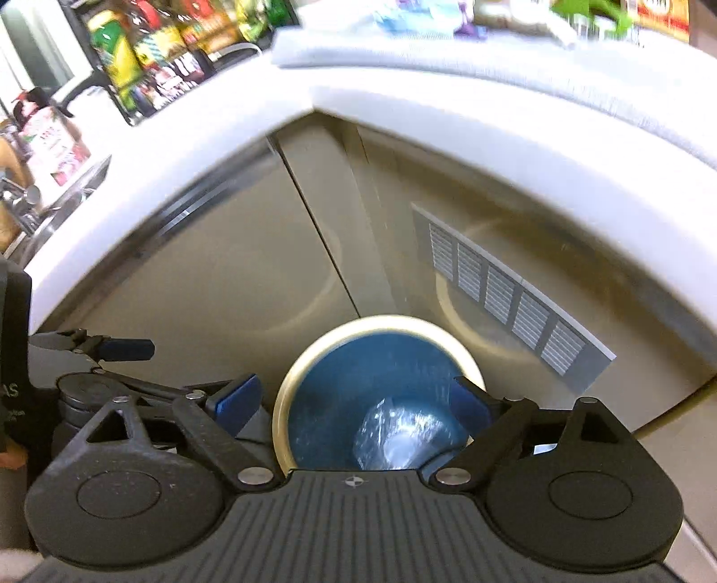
Q1. Can you tell me which is farther away, point (566, 208) or point (97, 137)?
A1. Point (97, 137).

Q2. What's the depth of point (394, 463) in this frame?
A2. 58 centimeters.

Q3. From point (97, 137), how far is point (602, 367)?
A3. 101 centimeters.

Q4. Give the depth of point (226, 256) relative to the camera.
A4. 36 centimeters.

Q5. What depth does the camera see point (134, 364) at?
A5. 35 centimeters.

Q6. Point (566, 208) is how far from point (324, 198)?
A6. 30 centimeters.

Q7. Going by depth from the camera, is point (324, 198) the nearer one relative to point (602, 367)? Yes or no?
A7. No.

